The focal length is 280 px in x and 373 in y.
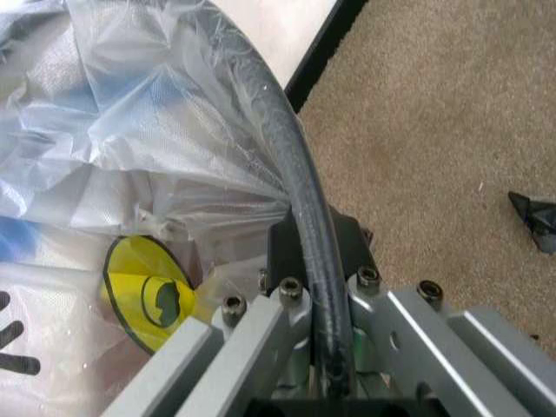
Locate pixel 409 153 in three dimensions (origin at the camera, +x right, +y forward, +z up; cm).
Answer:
(18.9, 39.8, 6.2)

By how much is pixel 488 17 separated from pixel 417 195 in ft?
0.650

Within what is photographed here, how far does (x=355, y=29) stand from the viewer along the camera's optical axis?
49.1 centimetres

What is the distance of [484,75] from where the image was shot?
35.9 cm

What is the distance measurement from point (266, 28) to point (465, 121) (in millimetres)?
296

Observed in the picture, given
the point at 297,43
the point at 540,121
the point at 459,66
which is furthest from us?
the point at 297,43

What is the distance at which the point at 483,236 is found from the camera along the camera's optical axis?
12.78 inches

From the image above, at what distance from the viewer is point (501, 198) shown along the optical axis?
32.2cm

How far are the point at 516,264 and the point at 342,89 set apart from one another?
1.014 feet

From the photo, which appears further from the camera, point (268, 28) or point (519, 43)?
point (268, 28)

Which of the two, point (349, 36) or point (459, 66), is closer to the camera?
point (459, 66)

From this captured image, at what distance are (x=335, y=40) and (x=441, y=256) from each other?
324 mm

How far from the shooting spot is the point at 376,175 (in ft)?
1.382

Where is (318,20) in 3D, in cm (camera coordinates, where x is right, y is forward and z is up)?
(7.1, 46.8, 24.0)

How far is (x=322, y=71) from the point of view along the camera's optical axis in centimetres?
51.4

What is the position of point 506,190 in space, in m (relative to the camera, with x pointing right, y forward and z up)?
(0.265, 0.321, 0.018)

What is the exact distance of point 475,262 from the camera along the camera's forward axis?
323 millimetres

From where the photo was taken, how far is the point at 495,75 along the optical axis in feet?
1.151

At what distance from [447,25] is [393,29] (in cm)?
7.9

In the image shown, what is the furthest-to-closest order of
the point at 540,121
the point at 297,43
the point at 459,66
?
1. the point at 297,43
2. the point at 459,66
3. the point at 540,121

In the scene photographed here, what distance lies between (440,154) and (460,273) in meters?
0.119

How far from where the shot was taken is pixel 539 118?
0.316m

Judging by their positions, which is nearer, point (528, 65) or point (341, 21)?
point (528, 65)
